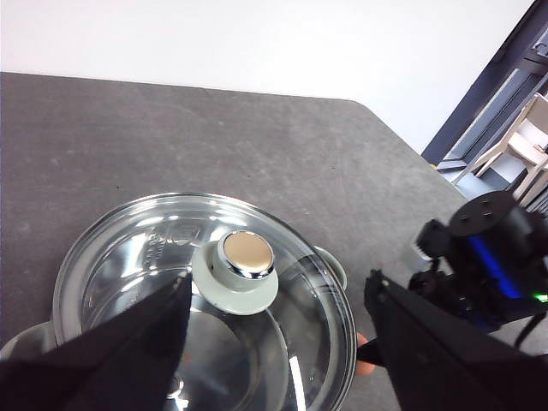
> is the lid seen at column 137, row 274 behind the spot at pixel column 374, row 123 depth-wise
no
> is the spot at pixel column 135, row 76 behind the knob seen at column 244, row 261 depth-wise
yes
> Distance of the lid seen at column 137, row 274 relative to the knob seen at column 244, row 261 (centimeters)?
11.9 cm
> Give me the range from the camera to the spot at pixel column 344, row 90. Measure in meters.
1.151 m
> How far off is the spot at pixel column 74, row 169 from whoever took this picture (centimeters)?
54.4 cm
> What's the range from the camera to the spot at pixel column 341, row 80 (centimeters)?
111.0 cm
